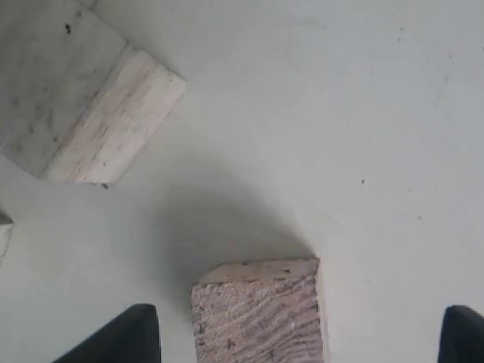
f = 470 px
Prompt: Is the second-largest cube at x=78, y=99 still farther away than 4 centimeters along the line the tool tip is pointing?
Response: Yes.

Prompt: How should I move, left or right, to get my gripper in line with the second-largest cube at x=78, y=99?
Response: Left.

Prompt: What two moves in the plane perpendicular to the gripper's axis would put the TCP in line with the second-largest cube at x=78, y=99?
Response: Left by 8.0 centimeters and up by 5.1 centimeters.

